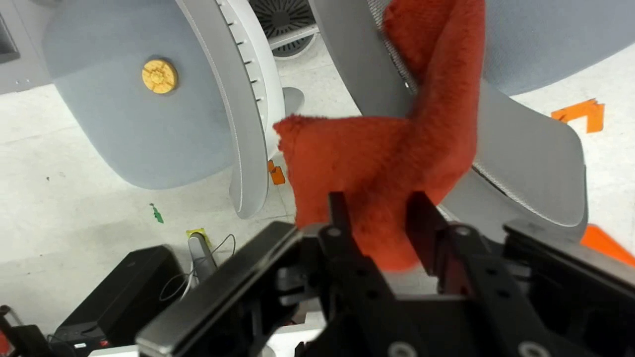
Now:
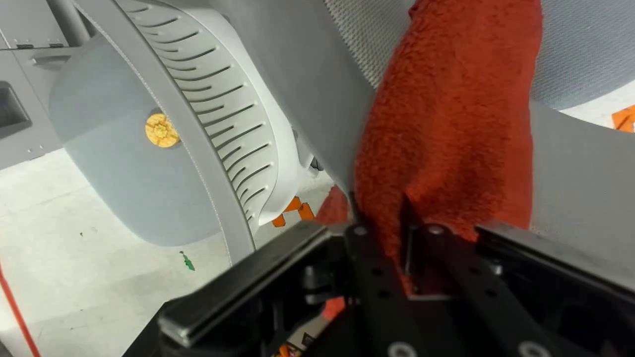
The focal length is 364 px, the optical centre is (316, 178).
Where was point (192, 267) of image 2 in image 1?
[161, 220]
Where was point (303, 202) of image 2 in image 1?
[276, 165]
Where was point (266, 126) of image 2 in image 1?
[260, 82]
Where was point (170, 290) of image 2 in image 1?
[137, 240]
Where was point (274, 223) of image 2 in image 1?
hidden
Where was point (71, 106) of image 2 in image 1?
[67, 43]
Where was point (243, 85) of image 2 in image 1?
[243, 42]
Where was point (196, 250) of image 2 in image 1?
[167, 203]
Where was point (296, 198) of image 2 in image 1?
[271, 161]
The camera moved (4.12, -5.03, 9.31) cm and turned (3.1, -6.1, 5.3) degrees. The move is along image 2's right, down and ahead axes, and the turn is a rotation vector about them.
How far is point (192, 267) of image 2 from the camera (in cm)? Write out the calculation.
Match in image 1: (161, 220)
Lens distortion: small
Without the rotation = (161, 220) rotated by (-3.1, 6.1, -5.3) degrees = (209, 250)
Parallax in x = 209 − 192 = 17 px
Pixels from centre = 209 − 316 = -107 px
Depth = (focal length × move right − pixels from centre × move ahead) / parallax = (364 × 4.12 − (-107) × 9.31) / 17 = (1499.68 − (-996.17)) / 17 = 2495.85 / 17 = 146.8 cm
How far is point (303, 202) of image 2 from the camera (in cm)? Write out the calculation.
Match in image 1: (276, 165)
Lens distortion: small
Without the rotation = (276, 165) rotated by (-3.1, 6.1, -5.3) degrees = (315, 187)
Parallax in y = 187 − 202 = -15 px
Pixels from centre = 187 − 178 = 9 px
Depth = (focal length × move down − pixels from centre × move ahead) / parallax = (364 × (-5.03) − 9 × 9.31) / (-15) = (-1830.92 − 83.79) / (-15) = -1914.71 / (-15) = 127.6 cm
